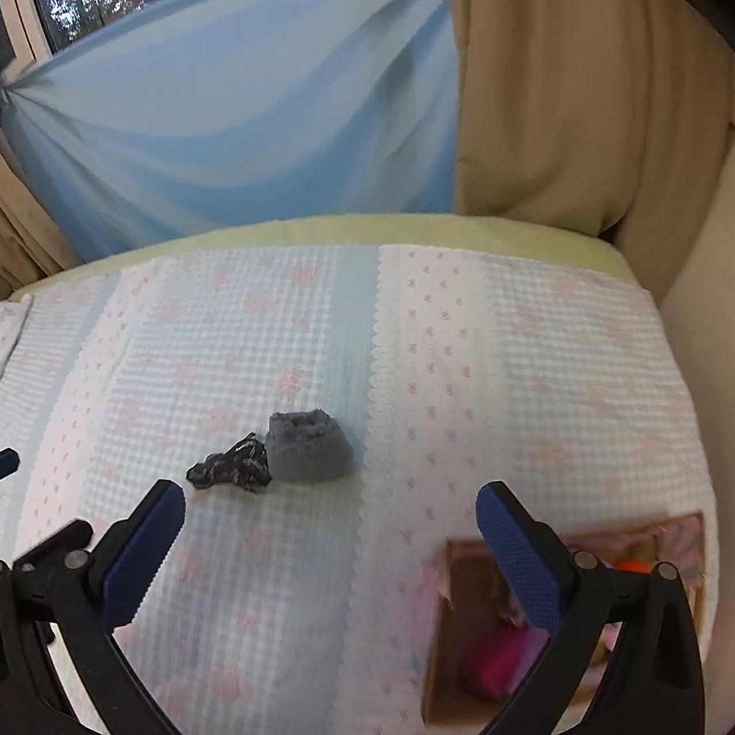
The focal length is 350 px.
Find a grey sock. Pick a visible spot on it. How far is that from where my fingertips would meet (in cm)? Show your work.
Where the fingertips would meet: pixel (330, 482), depth ≈ 12.9 cm
Grey sock: pixel (306, 445), depth ≈ 33.1 cm
Forward = object depth - fingertip depth = 33.1 - 12.9 = 20.2 cm
Right of the fingertips ≈ -2.1 cm
Down from the fingertips ≈ 2.0 cm
Distance = sqrt(forward^2 + right^2 + down^2) = sqrt(20.2^2 + (-2.1)^2 + 2.0^2) = 20.4 cm
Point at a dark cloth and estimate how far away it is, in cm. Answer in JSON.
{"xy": [240, 465], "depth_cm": 39.8}
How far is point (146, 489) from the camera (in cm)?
42.4
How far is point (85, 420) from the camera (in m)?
0.500
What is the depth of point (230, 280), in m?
0.581
